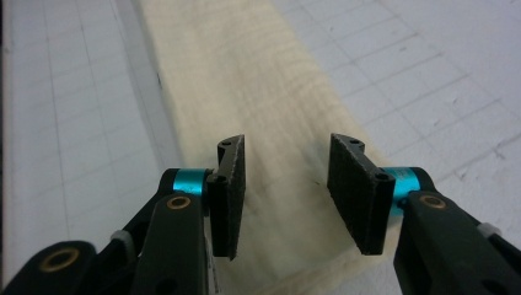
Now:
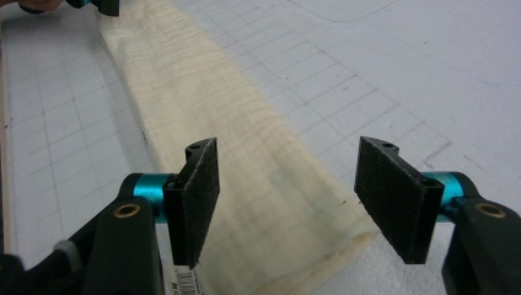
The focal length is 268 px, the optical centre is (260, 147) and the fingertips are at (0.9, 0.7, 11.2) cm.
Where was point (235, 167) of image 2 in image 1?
[264, 133]
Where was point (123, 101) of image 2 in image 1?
[137, 35]
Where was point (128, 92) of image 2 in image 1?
[144, 25]
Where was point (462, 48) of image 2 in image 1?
out of view
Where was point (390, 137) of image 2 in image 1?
[452, 114]
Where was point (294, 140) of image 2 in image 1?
[337, 105]
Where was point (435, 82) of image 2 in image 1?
[520, 53]
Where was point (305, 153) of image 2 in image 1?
[349, 121]
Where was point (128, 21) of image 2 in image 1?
out of view
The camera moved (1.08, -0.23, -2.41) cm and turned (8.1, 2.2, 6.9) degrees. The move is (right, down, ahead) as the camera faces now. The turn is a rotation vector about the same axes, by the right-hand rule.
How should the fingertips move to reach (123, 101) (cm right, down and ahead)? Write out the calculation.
Same point in image 1: (137, 35)
Lens distortion: small
Without the rotation = (137, 35) rotated by (-8.1, -2.2, -6.9) degrees = (120, 91)
Disparity in y = 91 − 101 = -10 px
Pixels from centre = 91 − 147 = -56 px
Depth = (focal length × move down − pixels from centre × move ahead) ÷ disparity = (268 × (-0.23) − (-56) × (-2.41)) ÷ (-10) = (-61.64 − 134.96) ÷ (-10) = -196.6 ÷ (-10) = 19.7 cm
Right of the camera = (x − centre x) × depth ÷ focal length = (123 − 260) × 19.7 ÷ 268 = -10.1 cm
Down from the camera = (y − centre y) × depth ÷ focal length = (101 − 147) × 19.7 ÷ 268 = -3.4 cm
From the fingertips = (right, down, depth) − fingertips = (-10.1, -3.4, 19.7) − (0.9, 0.7, 11.2) = (-11.0, -4.1, 8.5) cm
Would the fingertips close on that exact spot? no
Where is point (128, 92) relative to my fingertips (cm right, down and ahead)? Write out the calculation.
Same point in image 1: (144, 25)
Lens distortion: small
Without the rotation = (144, 25) rotated by (-8.1, -2.2, -6.9) degrees = (126, 81)
Disparity in y = 81 − 92 = -11 px
Pixels from centre = 81 − 147 = -66 px
Depth = (focal length × move down − pixels from centre × move ahead) ÷ disparity = (268 × (-0.23) − (-66) × (-2.41)) ÷ (-11) = (-61.64 − 159.06) ÷ (-11) = -220.7 ÷ (-11) = 20.1 cm
Right of the camera = (x − centre x) × depth ÷ focal length = (128 − 260) × 20.1 ÷ 268 = -9.9 cm
Down from the camera = (y − centre y) × depth ÷ focal length = (92 − 147) × 20.1 ÷ 268 = -4.1 cm
From the fingertips = (right, down, depth) − fingertips = (-9.9, -4.1, 20.1) − (0.9, 0.7, 11.2) = (-10.8, -4.8, 8.9) cm
Would the fingertips close on that exact spot? no
